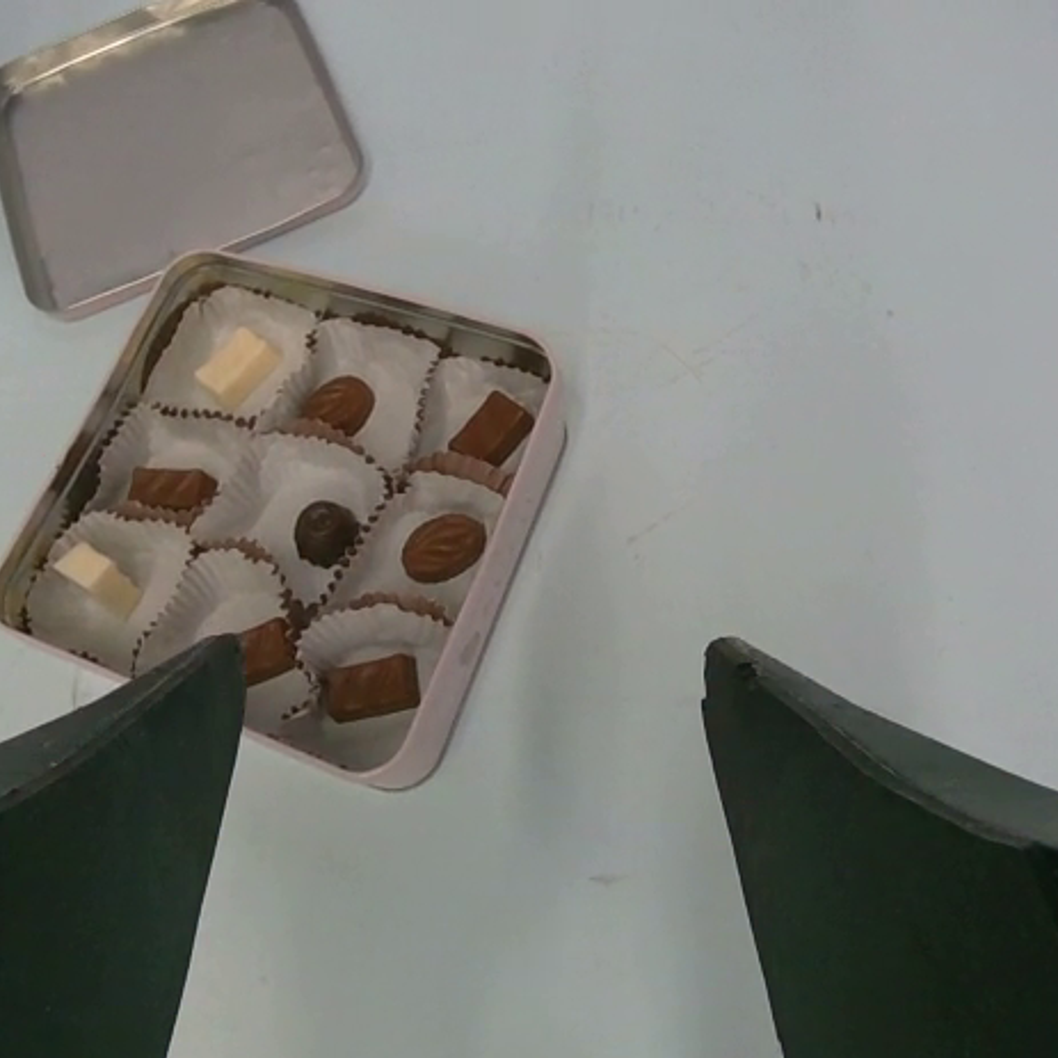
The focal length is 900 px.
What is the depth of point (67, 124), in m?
0.500
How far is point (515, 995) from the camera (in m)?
0.324
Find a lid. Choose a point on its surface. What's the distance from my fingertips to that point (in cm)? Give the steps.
Where the fingertips would meet: at (469, 656), depth ~ 14.9 cm
Lid: at (183, 126), depth ~ 48.8 cm
Forward = object depth - fingertip depth = 48.8 - 14.9 = 33.9 cm
Right of the fingertips ~ -16.0 cm
Down from the fingertips ~ -25.2 cm
Total distance = sqrt(forward**2 + right**2 + down**2) = sqrt(33.9**2 + (-16.0)**2 + (-25.2)**2) = 45.2 cm
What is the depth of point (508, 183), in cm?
44.5
